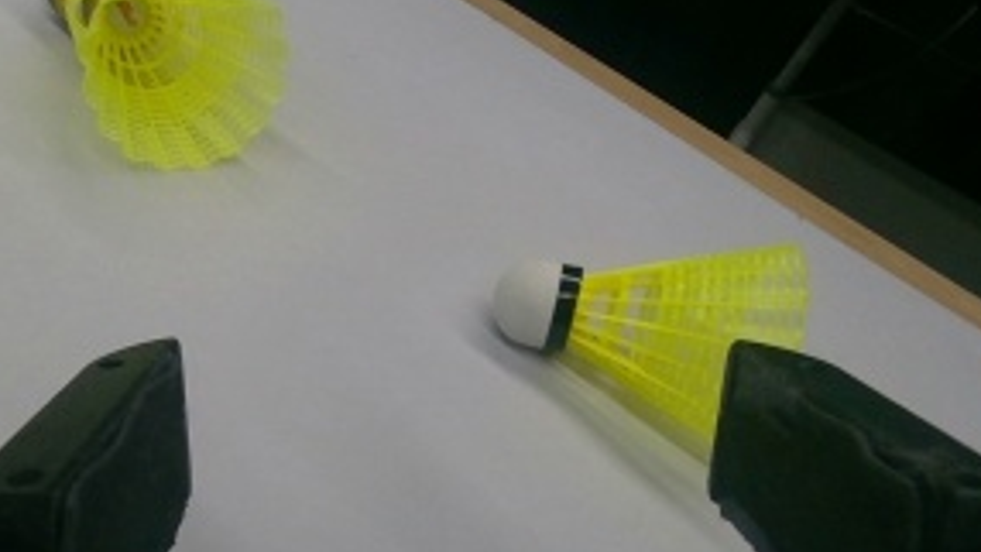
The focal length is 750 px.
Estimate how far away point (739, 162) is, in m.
0.453
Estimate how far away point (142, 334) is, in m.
0.189
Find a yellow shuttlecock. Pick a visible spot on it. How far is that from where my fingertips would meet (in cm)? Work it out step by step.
Where the fingertips would meet: pixel (445, 379), depth ≈ 11.2 cm
Yellow shuttlecock: pixel (166, 12), depth ≈ 25.0 cm
Forward = object depth − fingertip depth = 25.0 − 11.2 = 13.8 cm
Right of the fingertips ≈ -8.3 cm
Down from the fingertips ≈ -11.5 cm
Straight-line distance = √(forward² + right² + down²) = √(13.8² + (-8.3)² + (-11.5)²) = 19.8 cm
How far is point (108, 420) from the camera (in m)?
0.076
